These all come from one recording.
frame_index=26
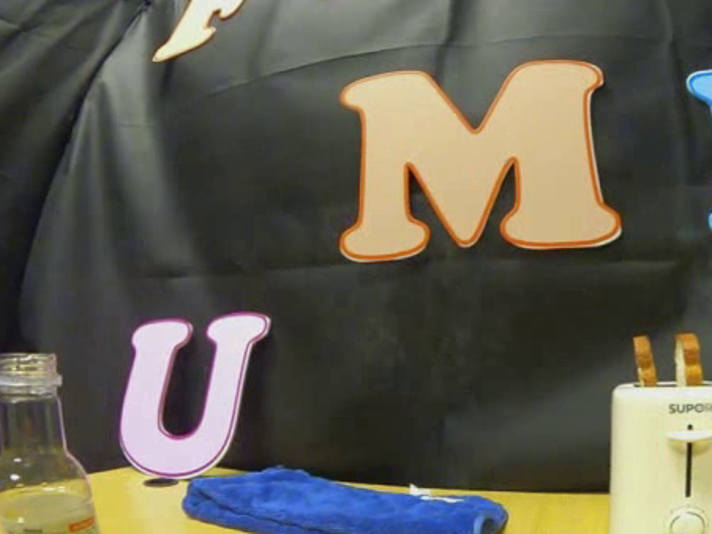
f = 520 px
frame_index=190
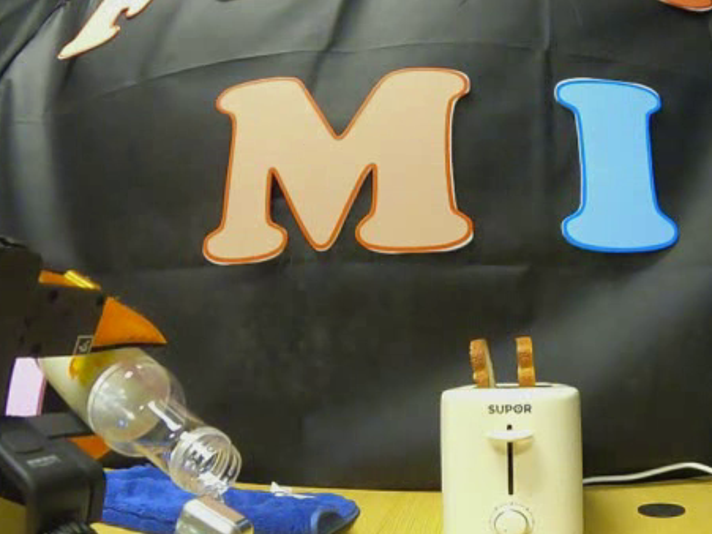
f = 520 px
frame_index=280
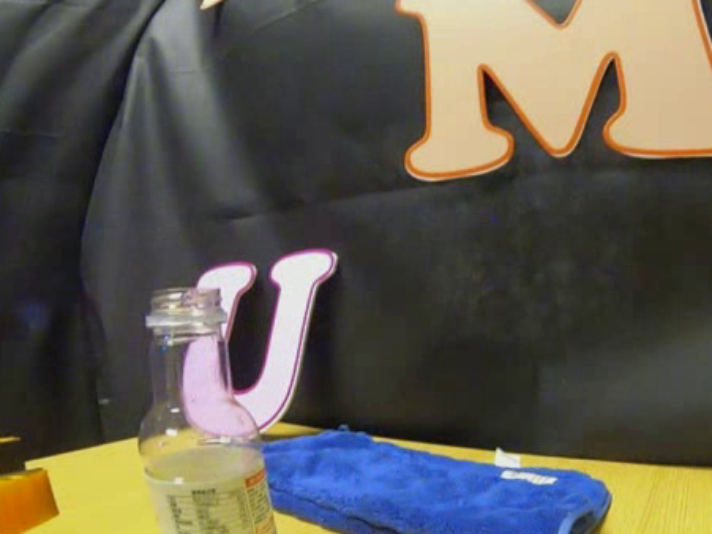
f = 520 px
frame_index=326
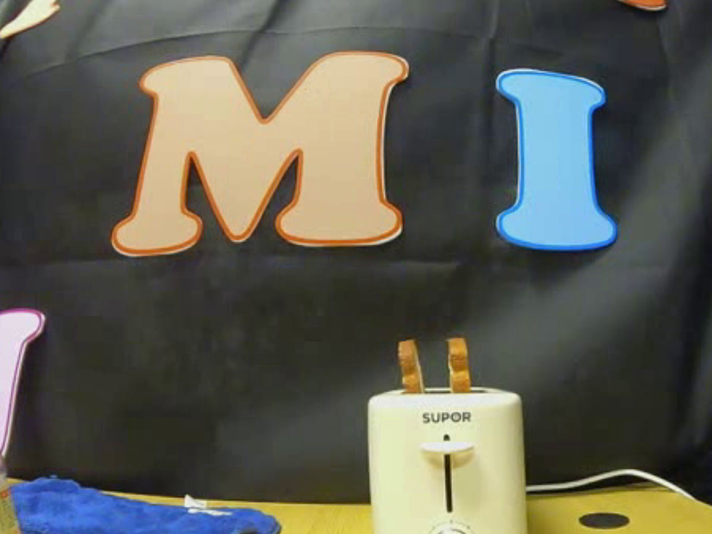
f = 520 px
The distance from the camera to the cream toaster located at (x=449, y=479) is thirty-four centimetres.
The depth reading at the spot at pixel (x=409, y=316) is sixty-three centimetres.
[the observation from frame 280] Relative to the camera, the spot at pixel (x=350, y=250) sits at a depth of sixty-eight centimetres.
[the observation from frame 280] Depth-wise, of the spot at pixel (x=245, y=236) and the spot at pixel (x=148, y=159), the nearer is the spot at pixel (x=245, y=236).
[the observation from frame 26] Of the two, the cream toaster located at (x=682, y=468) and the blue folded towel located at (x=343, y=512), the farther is the blue folded towel.
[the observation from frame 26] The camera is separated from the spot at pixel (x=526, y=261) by sixty-four centimetres.
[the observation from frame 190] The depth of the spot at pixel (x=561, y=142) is sixty-eight centimetres.
